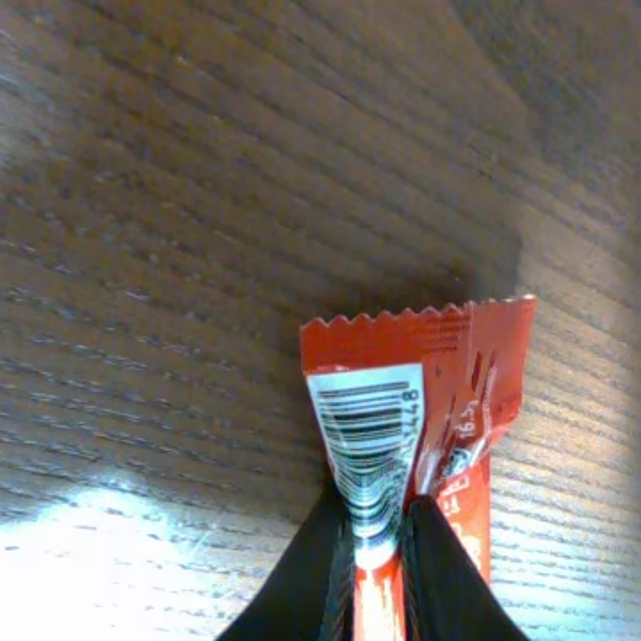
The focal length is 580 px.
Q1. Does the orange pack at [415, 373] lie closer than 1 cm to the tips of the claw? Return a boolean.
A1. false

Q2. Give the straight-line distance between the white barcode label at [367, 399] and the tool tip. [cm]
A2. 2.9

